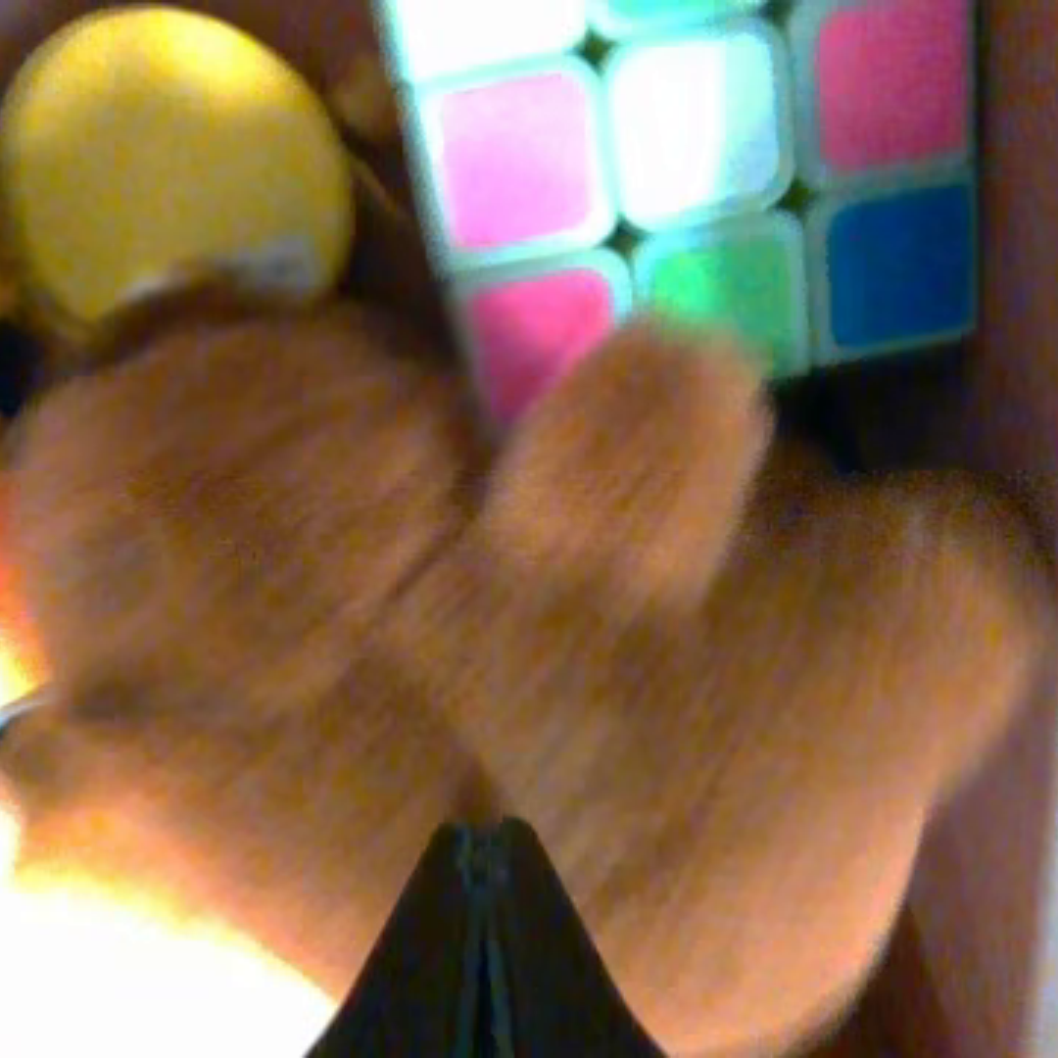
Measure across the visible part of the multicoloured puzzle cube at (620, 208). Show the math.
Actual span ≈ 5.6 cm
Edges: (424, 211), (973, 204)
Span in pixels = sqrt((973 - 424)^2 + (211 - 204)^2) = 549 px
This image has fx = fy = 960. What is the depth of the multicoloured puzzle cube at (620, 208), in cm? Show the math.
Distance = focal length * actual span / span in pixels = 960 * 5.6 / 549 = 9.8 cm
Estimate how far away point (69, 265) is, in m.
0.139
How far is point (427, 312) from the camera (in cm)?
14.9
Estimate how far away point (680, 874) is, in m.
0.090
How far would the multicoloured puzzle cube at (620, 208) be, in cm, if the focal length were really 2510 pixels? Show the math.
Distance = focal length * actual span / span in pixels = 2510 * 5.6 / 549 = 25.6 cm
